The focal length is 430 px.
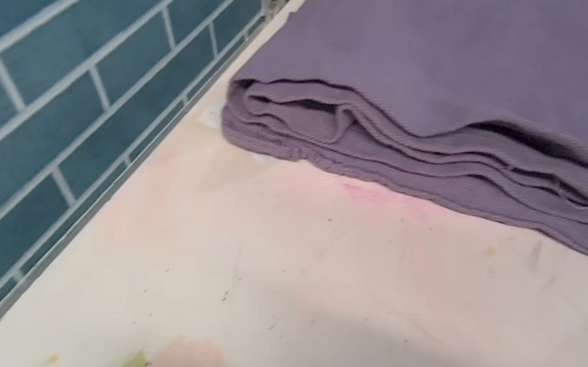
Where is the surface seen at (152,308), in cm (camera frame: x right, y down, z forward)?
(-7.6, 6.3, 22.0)

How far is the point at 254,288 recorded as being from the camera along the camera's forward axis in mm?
226

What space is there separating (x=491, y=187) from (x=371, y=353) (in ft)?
0.375

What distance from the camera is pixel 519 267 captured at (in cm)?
22.9

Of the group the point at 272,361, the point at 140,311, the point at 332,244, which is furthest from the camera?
the point at 332,244

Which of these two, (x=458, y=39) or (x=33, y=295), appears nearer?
(x=33, y=295)

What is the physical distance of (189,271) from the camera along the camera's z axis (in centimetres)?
23.6

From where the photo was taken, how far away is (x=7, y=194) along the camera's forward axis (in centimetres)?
26.2

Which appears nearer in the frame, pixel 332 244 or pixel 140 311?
pixel 140 311

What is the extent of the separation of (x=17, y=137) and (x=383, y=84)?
226mm

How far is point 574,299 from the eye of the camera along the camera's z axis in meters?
0.215

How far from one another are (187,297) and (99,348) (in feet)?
0.161

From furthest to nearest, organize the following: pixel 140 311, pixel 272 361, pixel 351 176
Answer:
pixel 351 176 > pixel 140 311 > pixel 272 361

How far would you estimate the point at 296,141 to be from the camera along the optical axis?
0.942 ft

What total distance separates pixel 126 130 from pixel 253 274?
0.183 meters

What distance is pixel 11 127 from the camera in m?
0.254

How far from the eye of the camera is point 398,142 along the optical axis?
250 millimetres

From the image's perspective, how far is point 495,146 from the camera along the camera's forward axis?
0.235 m

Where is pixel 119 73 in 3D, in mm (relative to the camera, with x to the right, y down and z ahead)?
(-135, -77, 326)

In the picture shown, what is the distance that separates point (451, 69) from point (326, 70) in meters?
0.078

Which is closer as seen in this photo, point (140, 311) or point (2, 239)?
point (140, 311)

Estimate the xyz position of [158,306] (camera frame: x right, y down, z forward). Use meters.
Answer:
(-0.073, 0.062, 0.221)

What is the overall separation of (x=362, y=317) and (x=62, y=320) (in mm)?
158
